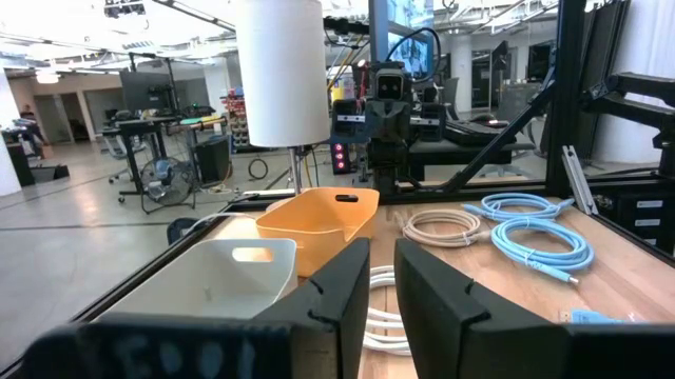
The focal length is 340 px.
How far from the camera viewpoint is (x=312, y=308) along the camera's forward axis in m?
0.06

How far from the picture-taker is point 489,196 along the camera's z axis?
0.56 metres

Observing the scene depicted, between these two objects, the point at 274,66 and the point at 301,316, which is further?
the point at 274,66

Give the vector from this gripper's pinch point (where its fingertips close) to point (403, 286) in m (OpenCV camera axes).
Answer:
(0.007, 0.006, -0.017)

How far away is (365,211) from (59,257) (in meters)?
2.92

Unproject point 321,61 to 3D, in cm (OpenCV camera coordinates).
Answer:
(-3.5, -23.8, 61.6)

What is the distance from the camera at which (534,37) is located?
3.78 metres

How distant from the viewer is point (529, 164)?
2.382ft

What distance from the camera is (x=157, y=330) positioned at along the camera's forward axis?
0.04m

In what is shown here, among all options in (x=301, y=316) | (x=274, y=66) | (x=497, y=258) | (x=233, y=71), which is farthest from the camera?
(x=233, y=71)

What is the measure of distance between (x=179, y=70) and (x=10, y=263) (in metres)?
3.01

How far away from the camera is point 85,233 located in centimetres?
288.0

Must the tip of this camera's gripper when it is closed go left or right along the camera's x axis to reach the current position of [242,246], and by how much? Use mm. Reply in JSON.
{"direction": "left", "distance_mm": 129}

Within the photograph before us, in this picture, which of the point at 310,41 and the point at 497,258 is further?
the point at 310,41

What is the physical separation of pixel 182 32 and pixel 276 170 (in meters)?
2.38

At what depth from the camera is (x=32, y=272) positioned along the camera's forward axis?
235.0cm

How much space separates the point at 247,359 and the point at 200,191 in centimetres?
371.6

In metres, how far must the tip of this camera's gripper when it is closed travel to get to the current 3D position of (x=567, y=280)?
0.34

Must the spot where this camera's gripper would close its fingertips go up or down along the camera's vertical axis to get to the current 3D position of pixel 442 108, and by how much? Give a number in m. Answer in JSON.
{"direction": "up", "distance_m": 0.165}

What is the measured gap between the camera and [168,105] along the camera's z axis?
4048mm

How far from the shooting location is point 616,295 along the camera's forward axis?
32.7cm

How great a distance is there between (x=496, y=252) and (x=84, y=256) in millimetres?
2939

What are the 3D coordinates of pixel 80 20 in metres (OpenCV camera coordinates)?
(-3.284, -2.185, 4.272)

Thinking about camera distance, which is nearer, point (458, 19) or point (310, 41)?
point (310, 41)

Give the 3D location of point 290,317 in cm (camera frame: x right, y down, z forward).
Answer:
(-0.9, 2.2, 6.0)

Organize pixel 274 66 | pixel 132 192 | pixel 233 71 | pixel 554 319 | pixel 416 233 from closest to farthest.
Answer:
pixel 554 319
pixel 416 233
pixel 274 66
pixel 132 192
pixel 233 71

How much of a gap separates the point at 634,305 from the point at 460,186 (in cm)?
33.6
